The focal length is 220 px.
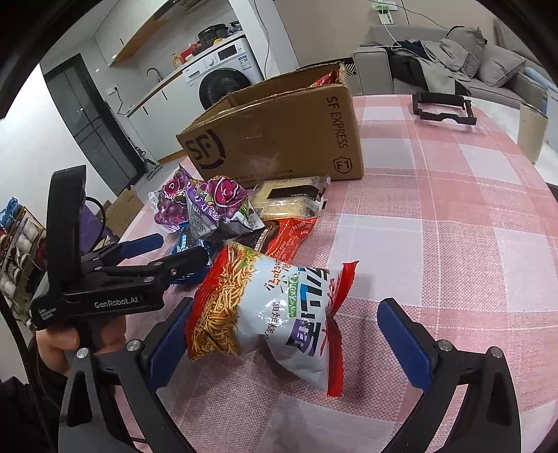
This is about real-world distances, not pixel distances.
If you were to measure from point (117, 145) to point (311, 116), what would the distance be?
2.995 metres

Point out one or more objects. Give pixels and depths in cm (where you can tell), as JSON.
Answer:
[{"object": "cracker packet", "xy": [289, 198], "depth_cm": 21.5}, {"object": "open cardboard SF box", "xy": [279, 136], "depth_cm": 20.5}, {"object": "noodle snack bag", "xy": [272, 313]}, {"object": "red packet", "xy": [289, 233], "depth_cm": 17.1}]

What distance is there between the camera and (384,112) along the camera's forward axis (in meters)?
0.333

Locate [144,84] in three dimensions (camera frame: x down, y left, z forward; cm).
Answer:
(-217.4, 201.1, 183.0)

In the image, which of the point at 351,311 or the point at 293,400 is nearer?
the point at 293,400

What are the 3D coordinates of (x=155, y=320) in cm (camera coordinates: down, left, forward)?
(8.9, 15.0, 19.3)

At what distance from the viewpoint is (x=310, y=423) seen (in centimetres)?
10.0

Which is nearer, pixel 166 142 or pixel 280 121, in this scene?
pixel 280 121

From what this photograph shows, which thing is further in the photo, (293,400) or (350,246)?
(350,246)

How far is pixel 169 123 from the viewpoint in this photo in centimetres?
186.0

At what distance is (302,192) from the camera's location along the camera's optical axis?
0.700 ft

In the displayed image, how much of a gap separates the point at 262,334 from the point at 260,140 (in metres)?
0.194

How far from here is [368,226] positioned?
18.3cm

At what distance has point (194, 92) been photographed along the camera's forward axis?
1.485 meters

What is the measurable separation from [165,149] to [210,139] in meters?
2.683

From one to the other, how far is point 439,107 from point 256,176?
0.412m

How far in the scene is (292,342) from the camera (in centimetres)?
9.9

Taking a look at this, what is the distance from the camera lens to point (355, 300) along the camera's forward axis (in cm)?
14.7
